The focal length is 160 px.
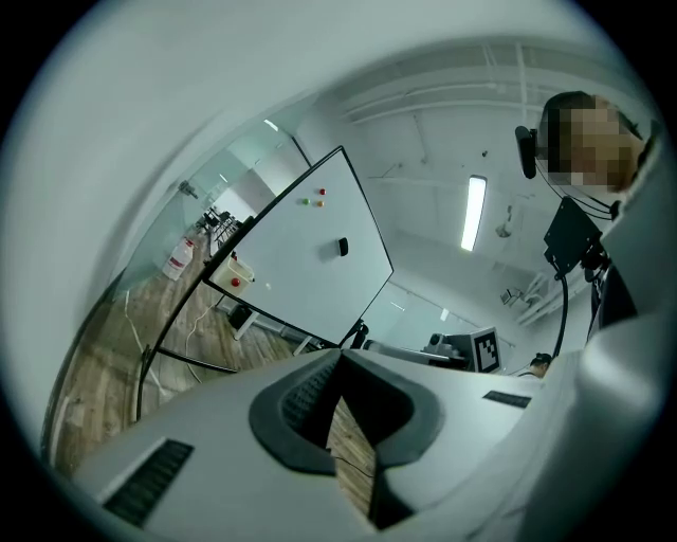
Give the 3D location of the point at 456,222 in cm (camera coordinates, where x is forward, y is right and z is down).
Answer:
(259.4, 228.3, -90.4)

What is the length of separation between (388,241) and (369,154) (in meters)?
2.116

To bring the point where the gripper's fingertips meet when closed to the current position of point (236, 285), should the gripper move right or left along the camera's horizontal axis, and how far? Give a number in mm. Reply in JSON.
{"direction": "left", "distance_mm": 370}

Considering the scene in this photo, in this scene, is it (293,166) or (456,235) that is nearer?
(456,235)

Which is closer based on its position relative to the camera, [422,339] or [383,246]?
[383,246]

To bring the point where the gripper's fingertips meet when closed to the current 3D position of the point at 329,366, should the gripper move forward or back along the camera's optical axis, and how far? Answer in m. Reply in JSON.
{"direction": "back", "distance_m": 0.021}

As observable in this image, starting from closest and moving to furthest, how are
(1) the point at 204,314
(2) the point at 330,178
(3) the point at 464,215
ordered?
1. (2) the point at 330,178
2. (1) the point at 204,314
3. (3) the point at 464,215

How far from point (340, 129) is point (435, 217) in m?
2.415

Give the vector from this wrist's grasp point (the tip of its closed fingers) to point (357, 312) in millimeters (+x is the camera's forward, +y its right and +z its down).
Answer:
(1239, 161, 319)

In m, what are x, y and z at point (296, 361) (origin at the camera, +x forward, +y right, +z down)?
(0.086, -0.024, 0.054)

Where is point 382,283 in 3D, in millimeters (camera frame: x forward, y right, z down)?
(1451, 417, 124)

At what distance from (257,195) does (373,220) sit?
11.133 feet

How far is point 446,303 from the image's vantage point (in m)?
2.904

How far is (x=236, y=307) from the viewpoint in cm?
194.3

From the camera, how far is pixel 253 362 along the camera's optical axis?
1.563m

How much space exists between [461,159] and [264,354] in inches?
151.84

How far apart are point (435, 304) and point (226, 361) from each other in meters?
3.579

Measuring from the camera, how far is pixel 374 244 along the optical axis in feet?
3.803

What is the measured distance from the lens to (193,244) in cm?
160.7

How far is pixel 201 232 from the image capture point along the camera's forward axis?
322.7cm

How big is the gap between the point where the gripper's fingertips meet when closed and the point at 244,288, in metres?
0.576

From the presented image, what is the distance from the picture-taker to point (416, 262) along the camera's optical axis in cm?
350.9

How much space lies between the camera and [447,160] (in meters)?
1.819

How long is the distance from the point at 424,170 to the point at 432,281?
2.221m

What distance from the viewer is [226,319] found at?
1845 millimetres

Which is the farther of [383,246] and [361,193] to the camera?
[383,246]

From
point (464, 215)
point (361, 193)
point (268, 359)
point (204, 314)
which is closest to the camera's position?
point (361, 193)
